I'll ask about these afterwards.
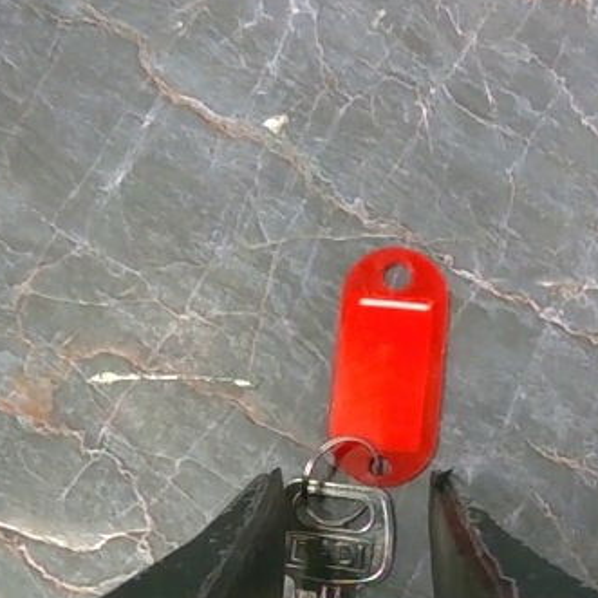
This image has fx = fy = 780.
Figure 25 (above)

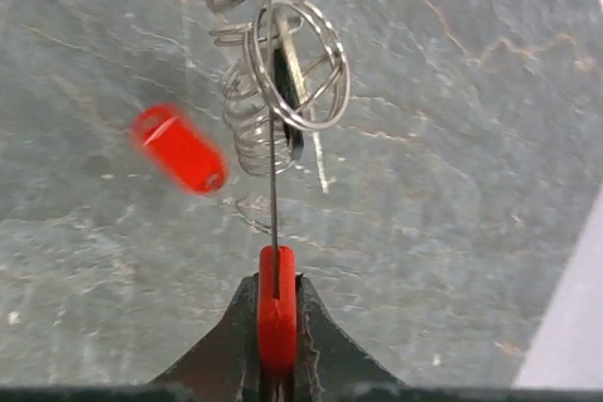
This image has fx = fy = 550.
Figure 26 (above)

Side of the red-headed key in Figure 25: right.
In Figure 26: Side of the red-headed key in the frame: left.
